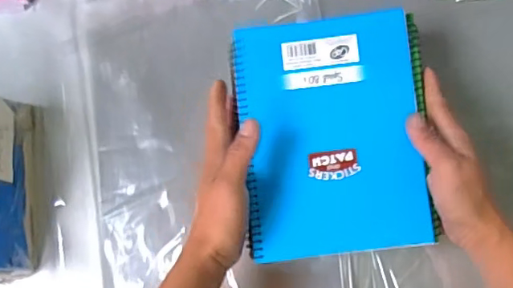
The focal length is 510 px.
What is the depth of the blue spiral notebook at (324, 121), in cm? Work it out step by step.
Opposite edges: (319, 19), (346, 253)
True size ≈ 19.6 cm
Size in pixels = sqrt((346 - 319)^2 + (253 - 19)^2) = 236 px
Distance = focal length * true size / size in pixels = 510 * 19.6 / 236 = 42.4 cm
